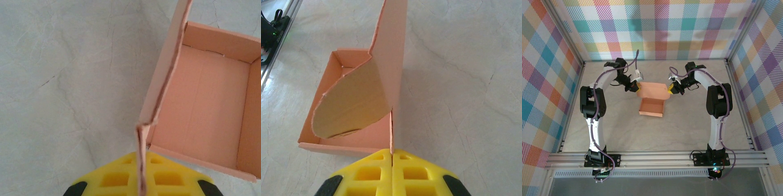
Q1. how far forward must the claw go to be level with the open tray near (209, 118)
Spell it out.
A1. Eleven centimetres

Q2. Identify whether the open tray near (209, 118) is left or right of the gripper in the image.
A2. Right

